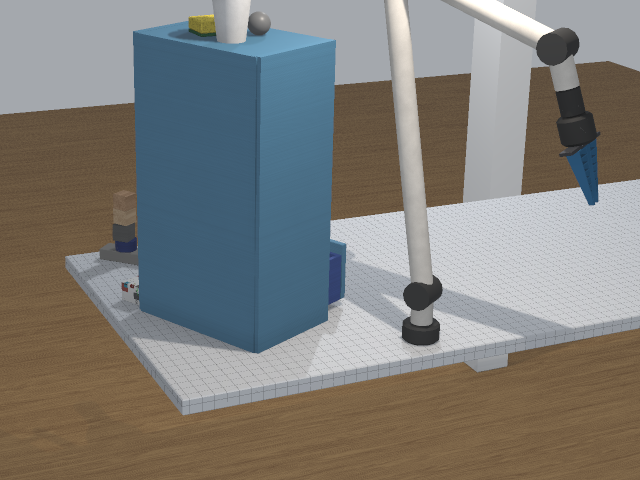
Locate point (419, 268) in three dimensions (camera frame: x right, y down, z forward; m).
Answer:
(0.182, 0.052, 2.442)

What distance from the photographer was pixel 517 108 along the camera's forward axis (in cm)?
395.0

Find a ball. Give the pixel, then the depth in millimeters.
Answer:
[259,23], 2387 millimeters

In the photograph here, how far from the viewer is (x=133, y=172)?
6.10 meters

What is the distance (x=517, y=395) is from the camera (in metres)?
4.07

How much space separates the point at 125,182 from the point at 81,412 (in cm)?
220.4

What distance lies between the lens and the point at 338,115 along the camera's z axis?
23.453 feet

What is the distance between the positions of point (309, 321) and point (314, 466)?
3.935ft

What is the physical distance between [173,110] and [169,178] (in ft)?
0.43

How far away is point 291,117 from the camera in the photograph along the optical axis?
7.685 feet

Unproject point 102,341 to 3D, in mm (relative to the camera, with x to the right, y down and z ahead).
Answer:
(-710, 331, 4365)

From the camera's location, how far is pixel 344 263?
261.7 centimetres

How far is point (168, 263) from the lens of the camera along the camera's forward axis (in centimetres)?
251.4

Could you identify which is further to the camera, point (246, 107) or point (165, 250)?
point (165, 250)

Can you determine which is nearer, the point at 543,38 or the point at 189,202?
the point at 543,38

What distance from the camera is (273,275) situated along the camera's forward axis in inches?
94.83

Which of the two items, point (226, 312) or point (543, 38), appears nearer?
point (543, 38)

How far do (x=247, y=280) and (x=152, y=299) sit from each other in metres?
0.27
